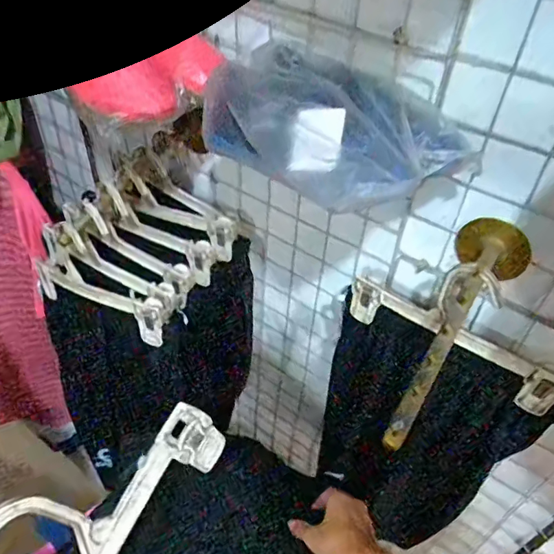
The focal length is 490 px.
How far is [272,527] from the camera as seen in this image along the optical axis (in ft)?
2.157

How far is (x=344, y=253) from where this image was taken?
65.8 cm

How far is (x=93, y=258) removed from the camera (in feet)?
2.103

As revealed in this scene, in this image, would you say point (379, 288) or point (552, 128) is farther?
point (379, 288)

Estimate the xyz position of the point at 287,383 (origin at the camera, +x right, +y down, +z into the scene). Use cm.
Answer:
(2.0, 20.2, 93.4)

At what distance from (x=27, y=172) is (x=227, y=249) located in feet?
1.844

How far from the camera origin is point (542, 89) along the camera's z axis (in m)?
0.408

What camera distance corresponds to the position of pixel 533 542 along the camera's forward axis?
2.476ft

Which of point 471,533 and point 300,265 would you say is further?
point 471,533

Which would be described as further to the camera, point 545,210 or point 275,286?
point 275,286

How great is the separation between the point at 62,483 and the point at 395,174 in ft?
4.953

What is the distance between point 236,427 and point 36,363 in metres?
0.470

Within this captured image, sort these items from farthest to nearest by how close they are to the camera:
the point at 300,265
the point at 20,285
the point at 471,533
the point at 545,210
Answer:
1. the point at 20,285
2. the point at 471,533
3. the point at 300,265
4. the point at 545,210

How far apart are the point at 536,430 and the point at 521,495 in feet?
0.684

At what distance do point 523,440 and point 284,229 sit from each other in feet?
1.316

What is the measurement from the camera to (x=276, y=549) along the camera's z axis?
63.2cm

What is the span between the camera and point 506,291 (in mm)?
538

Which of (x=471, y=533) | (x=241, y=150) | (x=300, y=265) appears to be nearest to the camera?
(x=241, y=150)

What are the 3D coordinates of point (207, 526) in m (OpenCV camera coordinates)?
(-0.088, 0.315, 0.621)

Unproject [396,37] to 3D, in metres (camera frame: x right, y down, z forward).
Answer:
(0.110, -0.222, 0.455)

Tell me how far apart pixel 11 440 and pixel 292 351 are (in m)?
1.681

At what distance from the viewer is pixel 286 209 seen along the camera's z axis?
2.223 feet

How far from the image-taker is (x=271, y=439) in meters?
1.114
